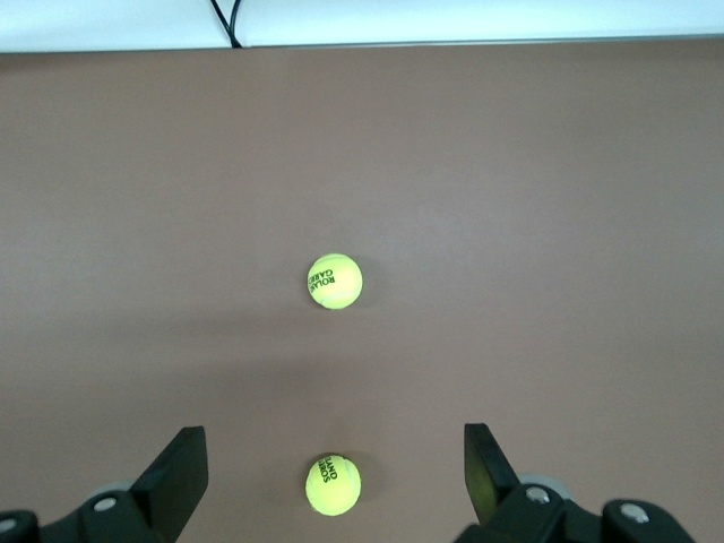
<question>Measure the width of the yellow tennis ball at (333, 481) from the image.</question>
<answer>2.5 inches</answer>
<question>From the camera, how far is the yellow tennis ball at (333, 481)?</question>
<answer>20.1 inches</answer>
